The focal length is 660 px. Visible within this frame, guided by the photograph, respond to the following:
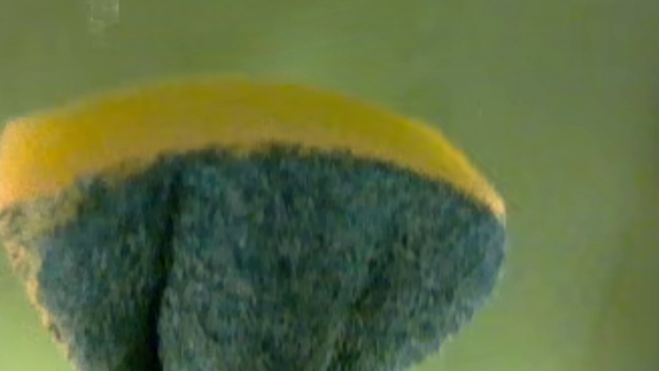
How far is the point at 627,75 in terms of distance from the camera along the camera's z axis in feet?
0.436

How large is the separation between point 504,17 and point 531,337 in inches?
2.74

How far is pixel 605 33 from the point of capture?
0.131m

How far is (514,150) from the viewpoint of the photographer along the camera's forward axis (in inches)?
5.38

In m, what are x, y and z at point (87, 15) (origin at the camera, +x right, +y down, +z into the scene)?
(-0.048, -0.034, 0.126)

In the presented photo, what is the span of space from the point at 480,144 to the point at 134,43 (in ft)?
0.237

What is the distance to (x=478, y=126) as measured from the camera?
13.5cm

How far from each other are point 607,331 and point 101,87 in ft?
0.395

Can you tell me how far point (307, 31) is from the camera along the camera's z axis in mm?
128

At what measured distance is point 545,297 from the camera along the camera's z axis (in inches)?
5.79

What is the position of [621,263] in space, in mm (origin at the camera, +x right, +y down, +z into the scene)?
(60, 16, 145)

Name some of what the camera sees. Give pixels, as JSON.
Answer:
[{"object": "sponge", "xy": [248, 291]}]

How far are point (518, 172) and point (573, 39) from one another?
0.090 feet

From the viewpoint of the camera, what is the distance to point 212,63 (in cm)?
12.9

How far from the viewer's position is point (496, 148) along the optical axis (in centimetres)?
13.6
